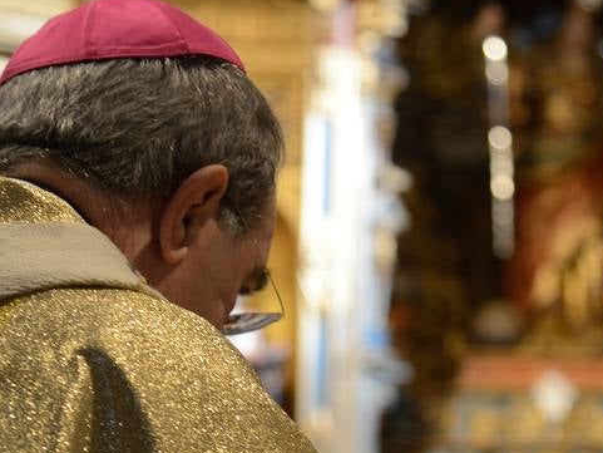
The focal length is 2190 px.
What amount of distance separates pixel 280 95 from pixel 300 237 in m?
0.64

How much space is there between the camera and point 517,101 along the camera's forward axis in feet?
31.8

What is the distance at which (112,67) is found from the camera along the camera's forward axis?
7.09 ft

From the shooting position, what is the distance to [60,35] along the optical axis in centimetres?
221

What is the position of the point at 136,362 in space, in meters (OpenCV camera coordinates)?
(-0.14, 0.12, 1.91)

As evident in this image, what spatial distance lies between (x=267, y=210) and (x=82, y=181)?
236 mm

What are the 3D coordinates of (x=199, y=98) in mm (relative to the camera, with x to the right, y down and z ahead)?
(-100, -126, 2163)

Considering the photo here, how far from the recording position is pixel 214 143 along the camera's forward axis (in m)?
2.16

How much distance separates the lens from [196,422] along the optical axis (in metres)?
1.90

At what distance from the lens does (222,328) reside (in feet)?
7.70

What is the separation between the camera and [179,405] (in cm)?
190

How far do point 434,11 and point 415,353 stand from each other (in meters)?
1.65

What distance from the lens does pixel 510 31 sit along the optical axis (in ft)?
32.5

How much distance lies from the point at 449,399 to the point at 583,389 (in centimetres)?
56

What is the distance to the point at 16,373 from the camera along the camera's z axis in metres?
1.91

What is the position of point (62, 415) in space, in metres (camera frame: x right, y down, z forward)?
(-0.21, 0.16, 1.87)
